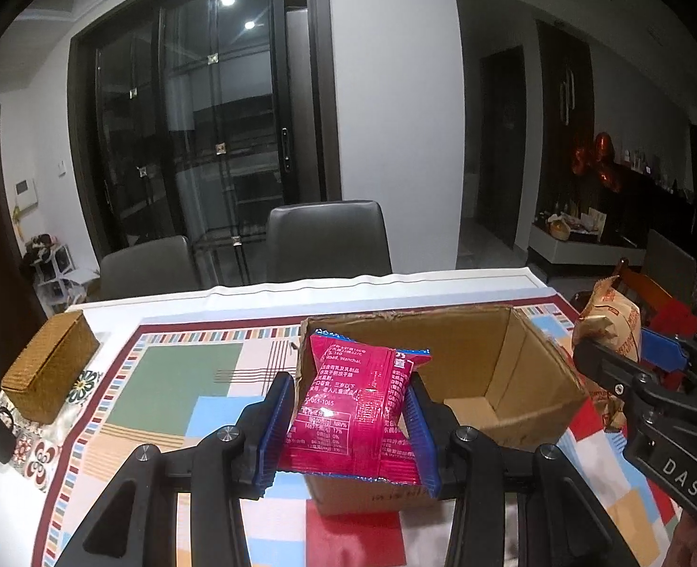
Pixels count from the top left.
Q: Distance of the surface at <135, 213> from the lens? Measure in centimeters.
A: 138.7
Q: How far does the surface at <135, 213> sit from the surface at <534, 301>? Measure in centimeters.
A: 194.7
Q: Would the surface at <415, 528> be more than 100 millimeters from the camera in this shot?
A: yes
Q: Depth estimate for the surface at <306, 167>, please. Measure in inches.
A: 51.9
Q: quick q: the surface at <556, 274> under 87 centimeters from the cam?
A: no
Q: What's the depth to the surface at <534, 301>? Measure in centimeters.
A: 54.6
